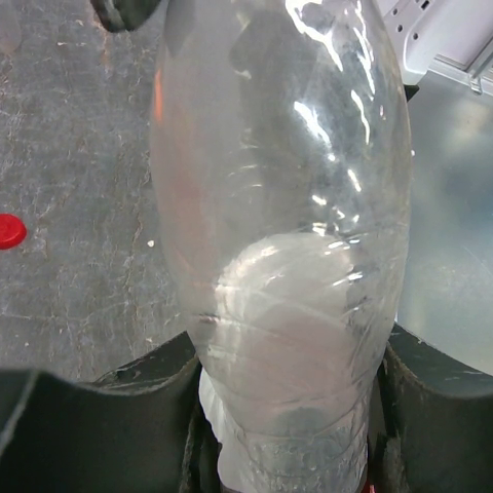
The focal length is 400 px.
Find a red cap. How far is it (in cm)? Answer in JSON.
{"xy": [4, 230], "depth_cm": 35.7}
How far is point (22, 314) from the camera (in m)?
0.340
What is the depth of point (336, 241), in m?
0.074
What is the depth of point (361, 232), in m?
0.077
